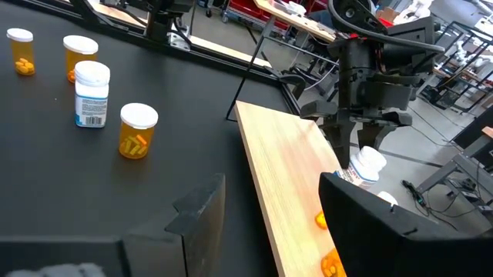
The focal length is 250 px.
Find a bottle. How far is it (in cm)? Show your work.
Pixel: (91, 70)
Edge pixels: (92, 61), (92, 127)
Span in pixels = 127 - 61 = 66 px
Physical span ≈ 8.9 cm
Distance from the camera = focal length · physical span / span in pixels = 250 · 8.9 / 66 = 33.7 cm
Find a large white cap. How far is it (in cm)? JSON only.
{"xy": [19, 35], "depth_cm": 34.7}
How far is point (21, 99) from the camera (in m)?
0.341
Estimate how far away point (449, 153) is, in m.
3.726
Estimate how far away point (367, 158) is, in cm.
37.1
